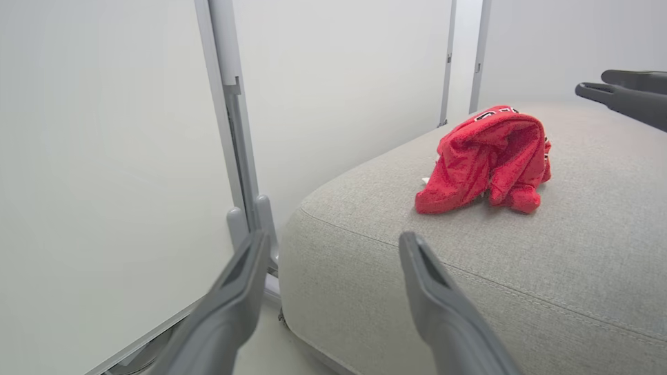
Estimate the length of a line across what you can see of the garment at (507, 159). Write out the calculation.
Physical size ≈ 12.2 cm
Opposite edges: (439, 159), (548, 159)
Apparent size = 548 − 439 = 109 px
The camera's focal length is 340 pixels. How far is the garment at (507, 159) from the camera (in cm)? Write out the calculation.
Distance = focal length × physical size / apparent size = 340 × 12.2 / 109 = 38.1 cm
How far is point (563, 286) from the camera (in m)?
0.310
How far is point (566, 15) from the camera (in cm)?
107.8
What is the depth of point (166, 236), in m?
0.615
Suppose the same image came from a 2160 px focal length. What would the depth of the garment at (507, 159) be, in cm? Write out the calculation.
Distance = focal length × physical size / apparent size = 2160 × 12.2 / 109 = 241.8 cm
